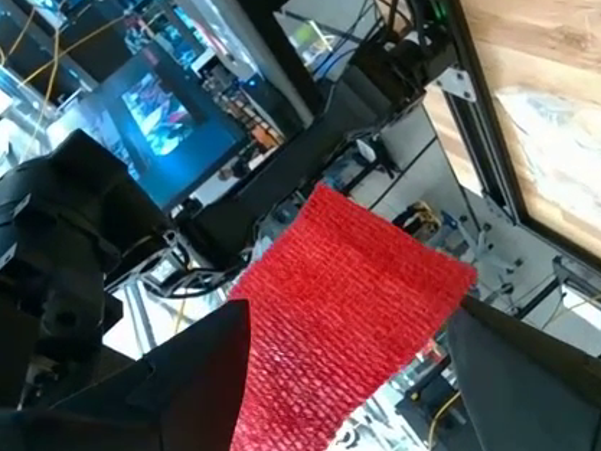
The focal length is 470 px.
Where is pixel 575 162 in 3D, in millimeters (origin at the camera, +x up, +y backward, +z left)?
(75, -546, -328)

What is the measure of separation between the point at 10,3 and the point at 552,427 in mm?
5274

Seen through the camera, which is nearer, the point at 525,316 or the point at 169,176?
the point at 169,176

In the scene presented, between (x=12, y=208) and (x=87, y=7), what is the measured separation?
16.032 ft

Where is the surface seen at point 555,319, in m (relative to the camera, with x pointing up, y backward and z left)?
(-0.656, -3.191, -1.786)

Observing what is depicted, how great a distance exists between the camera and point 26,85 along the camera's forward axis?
14.697 ft

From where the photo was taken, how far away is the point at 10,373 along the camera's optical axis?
0.138 m

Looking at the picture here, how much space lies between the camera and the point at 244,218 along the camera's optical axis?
0.552m

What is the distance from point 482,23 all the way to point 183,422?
1.810 ft

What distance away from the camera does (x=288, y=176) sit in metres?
0.555

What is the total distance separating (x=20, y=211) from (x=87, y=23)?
16.053 ft

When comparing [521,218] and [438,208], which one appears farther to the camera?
[438,208]

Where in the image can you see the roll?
(345, 319)

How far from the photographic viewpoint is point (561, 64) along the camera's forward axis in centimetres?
45.0

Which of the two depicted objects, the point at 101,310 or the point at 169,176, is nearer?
the point at 101,310

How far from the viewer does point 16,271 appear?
17.2cm

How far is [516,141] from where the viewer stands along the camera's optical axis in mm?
628

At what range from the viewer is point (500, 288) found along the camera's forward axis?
4.181 metres
